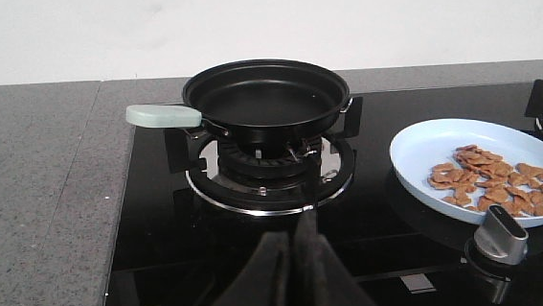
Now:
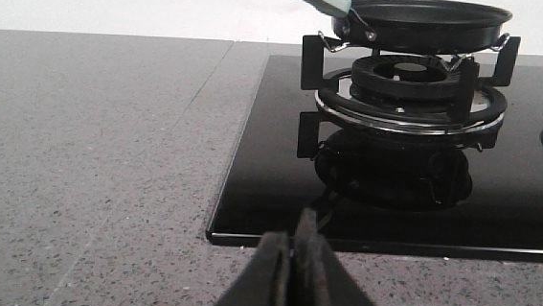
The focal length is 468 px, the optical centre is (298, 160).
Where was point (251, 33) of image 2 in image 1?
[117, 71]
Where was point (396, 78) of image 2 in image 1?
[258, 153]
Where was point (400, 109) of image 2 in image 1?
[262, 189]
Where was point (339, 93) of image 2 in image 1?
[208, 170]
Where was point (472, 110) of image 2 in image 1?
[324, 181]
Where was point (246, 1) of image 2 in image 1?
[107, 42]
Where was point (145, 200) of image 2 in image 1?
out of view
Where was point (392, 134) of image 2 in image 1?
[256, 218]
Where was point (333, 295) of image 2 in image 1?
on the gripper
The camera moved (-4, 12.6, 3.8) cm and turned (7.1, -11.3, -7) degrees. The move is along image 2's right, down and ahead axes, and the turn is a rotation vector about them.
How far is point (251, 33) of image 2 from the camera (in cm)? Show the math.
Match in image 1: (117, 71)
Lens distortion: small
Without the rotation = (117, 71) rotated by (-7.1, 11.3, 7) degrees = (227, 119)
Parallax in y = 119 − 33 = 86 px
Pixels from centre = 119 − 160 = -41 px
Depth = (focal length × move down − pixels from centre × move ahead) ÷ parallax = (468 × 12.6 − (-41) × 3.8) ÷ 86 = (5896.8 − (-155.8)) ÷ 86 = 6052.6 ÷ 86 = 70.4 cm
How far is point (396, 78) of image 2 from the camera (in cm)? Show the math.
Match in image 1: (258, 153)
Lens distortion: small
Without the rotation = (258, 153) rotated by (-7.1, 11.3, 7) degrees = (348, 212)
Parallax in y = 212 − 78 = 134 px
Pixels from centre = 212 − 160 = 52 px
Depth = (focal length × move down − pixels from centre × move ahead) ÷ parallax = (468 × 12.6 − 52 × 3.8) ÷ 134 = (5896.8 − 197.6) ÷ 134 = 5699.2 ÷ 134 = 42.5 cm
